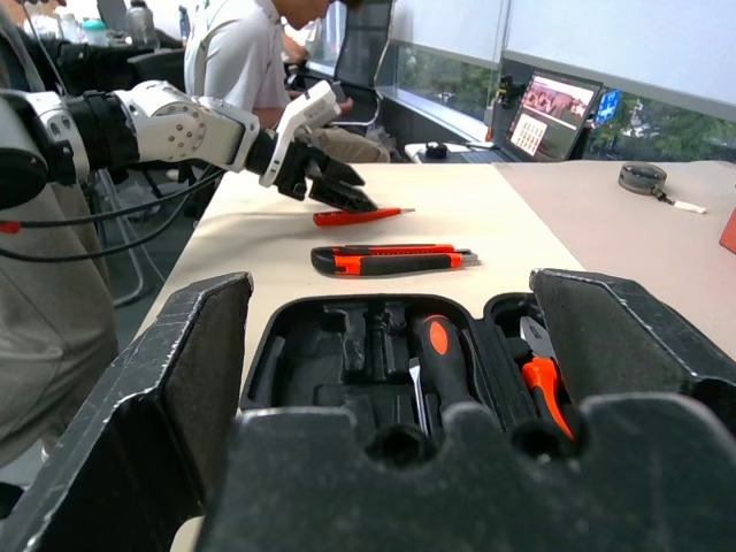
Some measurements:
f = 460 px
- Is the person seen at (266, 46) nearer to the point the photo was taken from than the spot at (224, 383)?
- no
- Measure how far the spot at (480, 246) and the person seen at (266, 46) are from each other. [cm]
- 81.1 centimeters
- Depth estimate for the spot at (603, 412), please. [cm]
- Looks like 5.0 centimeters.
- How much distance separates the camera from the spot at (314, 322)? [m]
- The depth is 0.322 meters.
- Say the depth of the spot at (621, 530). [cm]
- Depth: 4.0 centimeters.
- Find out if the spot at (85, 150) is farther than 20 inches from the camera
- no
